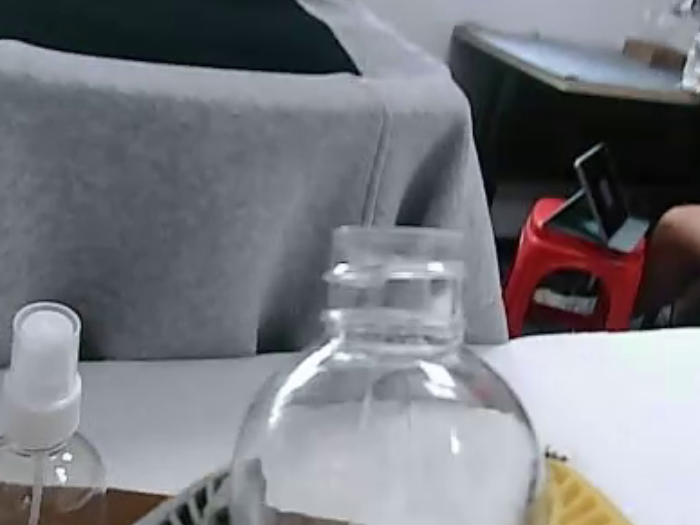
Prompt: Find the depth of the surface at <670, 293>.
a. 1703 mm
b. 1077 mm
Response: a

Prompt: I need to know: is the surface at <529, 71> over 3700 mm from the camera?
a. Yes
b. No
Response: b

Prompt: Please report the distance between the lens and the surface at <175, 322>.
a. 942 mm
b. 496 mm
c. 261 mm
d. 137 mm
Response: b

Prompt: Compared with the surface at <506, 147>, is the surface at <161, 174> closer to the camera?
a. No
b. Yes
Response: b

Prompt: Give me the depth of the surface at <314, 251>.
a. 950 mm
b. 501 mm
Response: b

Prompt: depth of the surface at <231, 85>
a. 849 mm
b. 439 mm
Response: b

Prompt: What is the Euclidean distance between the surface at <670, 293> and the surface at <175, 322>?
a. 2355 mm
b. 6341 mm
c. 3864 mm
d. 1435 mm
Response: d

